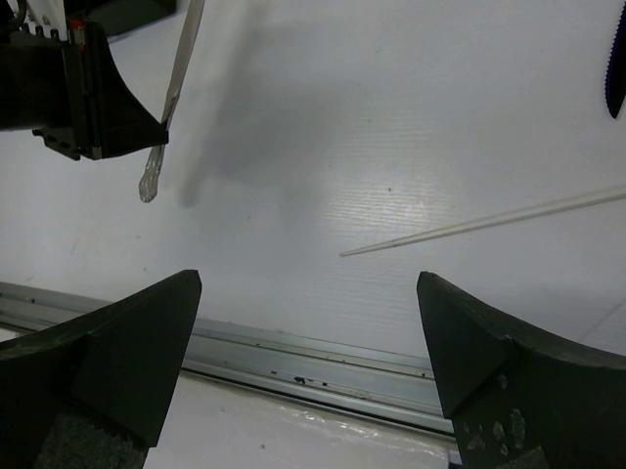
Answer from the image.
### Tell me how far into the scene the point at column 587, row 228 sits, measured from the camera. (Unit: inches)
10.2 inches

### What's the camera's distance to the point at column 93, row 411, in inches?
3.2 inches

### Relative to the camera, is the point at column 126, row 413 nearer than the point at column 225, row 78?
yes

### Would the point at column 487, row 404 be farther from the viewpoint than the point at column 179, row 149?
no

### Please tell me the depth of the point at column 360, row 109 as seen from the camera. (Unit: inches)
13.1 inches

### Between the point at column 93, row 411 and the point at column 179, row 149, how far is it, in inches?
15.2 inches

